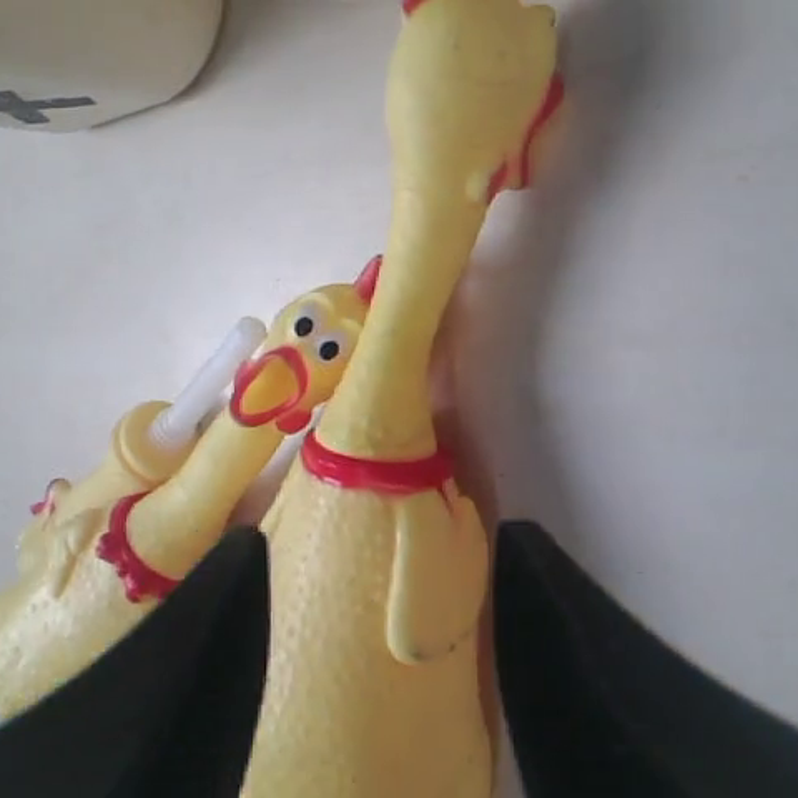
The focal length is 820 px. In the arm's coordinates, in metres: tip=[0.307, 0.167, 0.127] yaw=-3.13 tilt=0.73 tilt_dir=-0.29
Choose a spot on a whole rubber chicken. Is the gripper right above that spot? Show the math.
Whole rubber chicken: at (378, 544)
Where the gripper would land: (710, 424)
Offset right in the picture ≈ -0.067 m
Offset up in the picture ≈ -0.035 m
Picture right, in the arm's axes = (cos(yaw), sin(yaw)) = (cos(-3.13), sin(-3.13)) = (-1.000, -0.012)
Picture up, in the arm's axes = (-sin(yaw), cos(yaw)) = (0.012, -1.000)
Move = offset right × picture right + offset up × picture up = -0.067 × (-1.000, -0.012) + (-0.035) × (0.012, -1.000) = (0.067, 0.036) m
New position = tip + move = (0.307, 0.167) + (0.067, 0.036) = (0.374, 0.203) m
Distance to move = √(0.067² + 0.036²) = 0.076 m
Lined up (within 0.02 m)? 0.076 ≥ 0.02, so no
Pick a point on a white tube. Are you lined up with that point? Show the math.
White tube: at (175, 424)
Where the gripper would land: (710, 424)
Offset right in the picture ≈ -0.213 m
Offset up in the picture ≈ -0.032 m
Picture right, in the arm's axes = (cos(yaw), sin(yaw)) = (cos(-3.13), sin(-3.13)) = (-1.000, -0.012)
Picture up, in the arm's axes = (-sin(yaw), cos(yaw)) = (0.012, -1.000)
Move = offset right × picture right + offset up × picture up = -0.213 × (-1.000, -0.012) + (-0.032) × (0.012, -1.000) = (0.213, 0.035) m
New position = tip + move = (0.307, 0.167) + (0.213, 0.035) = (0.520, 0.202) m
Distance to move = √(0.213² + 0.035²) = 0.216 m
Lined up (within 0.02 m)? 0.216 ≥ 0.02, so no
